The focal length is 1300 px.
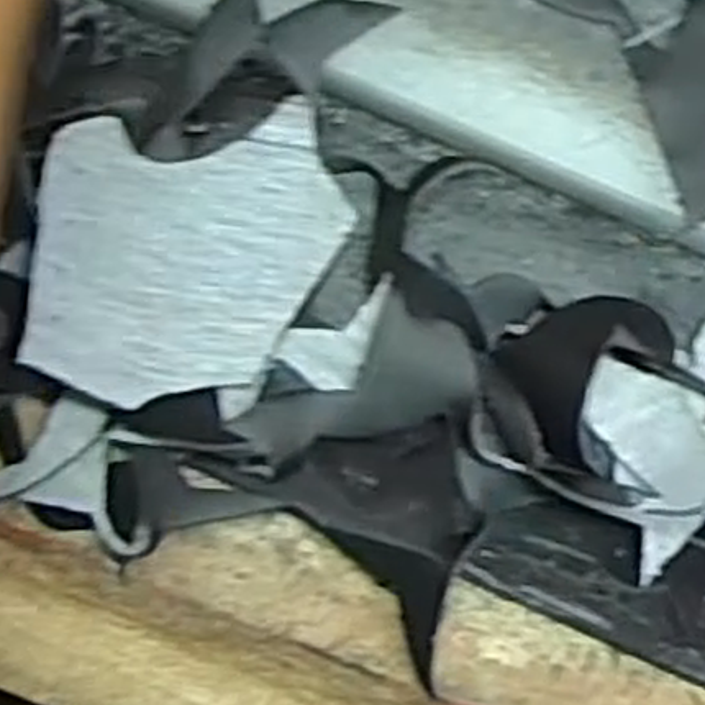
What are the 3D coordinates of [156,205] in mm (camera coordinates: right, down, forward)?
(-69, -52, 460)

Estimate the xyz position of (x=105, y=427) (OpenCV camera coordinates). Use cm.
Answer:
(-8.2, 2.5, 43.8)

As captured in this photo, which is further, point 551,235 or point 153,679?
point 551,235

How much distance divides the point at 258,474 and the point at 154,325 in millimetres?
62

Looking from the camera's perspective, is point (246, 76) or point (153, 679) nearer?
point (153, 679)

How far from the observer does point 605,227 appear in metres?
0.48

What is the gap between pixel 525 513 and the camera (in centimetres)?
45.4

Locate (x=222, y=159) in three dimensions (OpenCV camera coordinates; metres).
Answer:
(-0.046, -0.069, 0.468)

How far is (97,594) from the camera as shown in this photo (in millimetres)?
436

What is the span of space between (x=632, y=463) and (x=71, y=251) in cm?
21.1

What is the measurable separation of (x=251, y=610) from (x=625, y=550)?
0.13 m

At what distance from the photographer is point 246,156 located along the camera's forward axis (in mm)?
469

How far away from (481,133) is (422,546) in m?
0.14

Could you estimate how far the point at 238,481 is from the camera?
447 millimetres

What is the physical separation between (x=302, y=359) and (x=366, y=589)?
0.08m

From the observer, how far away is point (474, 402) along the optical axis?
1.485 feet

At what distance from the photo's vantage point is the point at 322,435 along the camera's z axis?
1.473ft

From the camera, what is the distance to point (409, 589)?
1.455ft

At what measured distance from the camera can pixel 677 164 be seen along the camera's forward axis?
446mm
